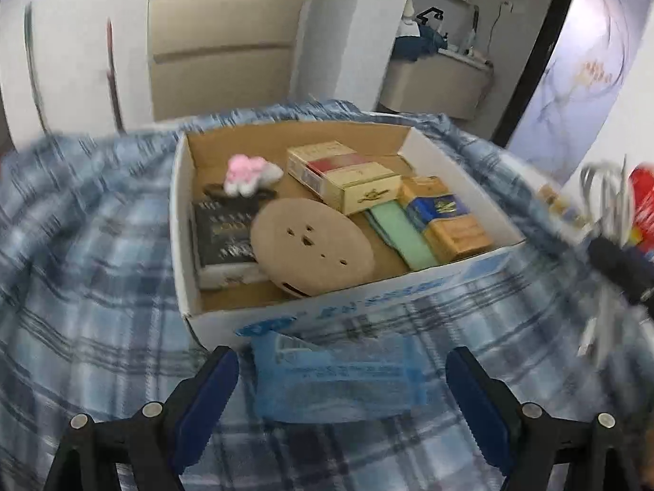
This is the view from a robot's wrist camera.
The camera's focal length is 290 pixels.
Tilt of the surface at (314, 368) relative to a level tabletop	18 deg
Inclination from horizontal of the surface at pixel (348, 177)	8 deg
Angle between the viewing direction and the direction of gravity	44 deg
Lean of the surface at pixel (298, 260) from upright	73 deg
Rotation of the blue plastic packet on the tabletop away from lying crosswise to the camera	3 deg
